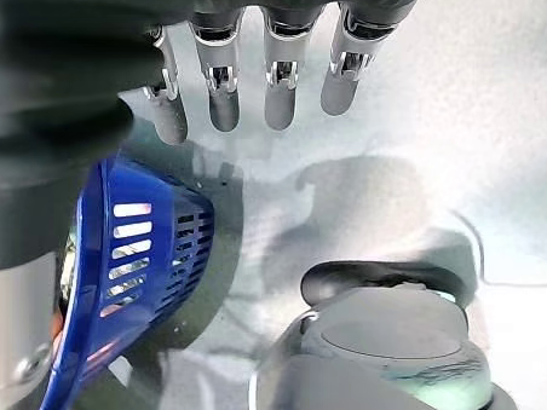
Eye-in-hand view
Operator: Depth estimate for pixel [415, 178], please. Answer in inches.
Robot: Approximately 20.7 inches.
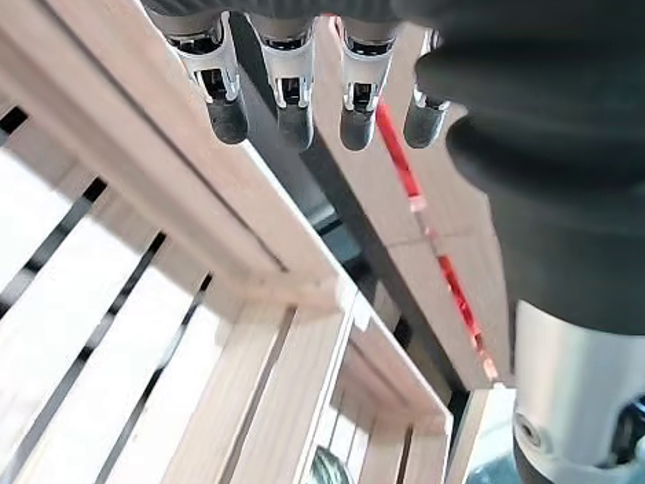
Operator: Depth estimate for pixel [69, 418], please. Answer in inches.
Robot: Approximately 14.1 inches.
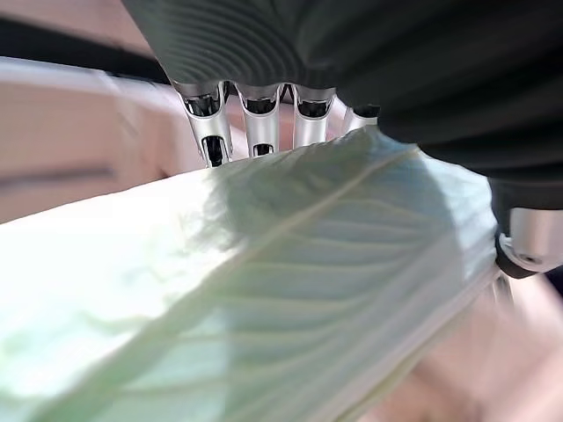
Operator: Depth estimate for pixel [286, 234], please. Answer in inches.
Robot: Approximately 4.0 inches.
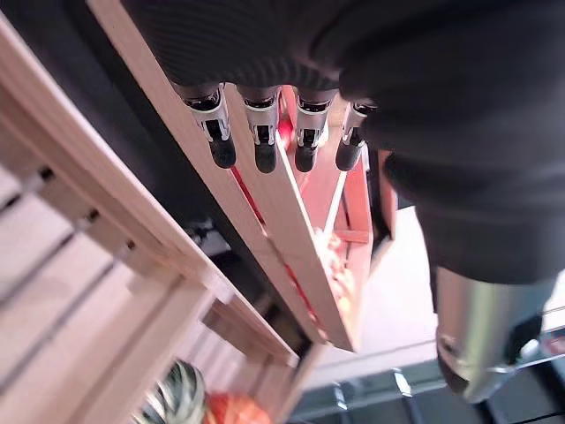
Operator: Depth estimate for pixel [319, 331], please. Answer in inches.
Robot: Approximately 28.5 inches.
